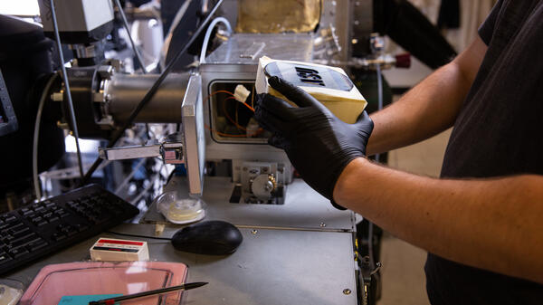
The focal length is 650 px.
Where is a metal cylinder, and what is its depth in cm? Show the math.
Position in the image: (136, 90)
Opposite edges: (106, 98), (184, 96)
Size in the image = √((184 − 106)² + (98 − 96)²) = 78 px
Real size ≈ 14.8 cm
Depth = focal length × real size / size in the image = 650 × 14.8 / 78 = 123.3 cm
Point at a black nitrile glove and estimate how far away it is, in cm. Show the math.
Position in the image: (311, 135)
Opposite edges: (261, 94), (346, 166)
Size in the image = √((346 − 261)² + (166 − 94)²) = 111 px
Real size ≈ 16.2 cm
Depth = focal length × real size / size in the image = 650 × 16.2 / 111 = 94.9 cm
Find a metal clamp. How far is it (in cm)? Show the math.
Position in the image: (148, 150)
Opposite edges: (99, 154), (182, 147)
Size in the image = √((182 − 99)² + (154 − 147)²) = 83 px
Real size ≈ 13.8 cm
Depth = focal length × real size / size in the image = 650 × 13.8 / 83 = 108.1 cm
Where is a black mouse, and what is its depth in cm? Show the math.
Position in the image: (208, 238)
Opposite edges: (172, 240), (242, 237)
Size in the image = √((242 − 172)² + (240 − 237)²) = 70 px
Real size ≈ 11.6 cm
Depth = focal length × real size / size in the image = 650 × 11.6 / 70 = 107.7 cm
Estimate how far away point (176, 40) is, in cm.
147.2
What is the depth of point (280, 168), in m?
1.28
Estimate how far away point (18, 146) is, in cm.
123.0
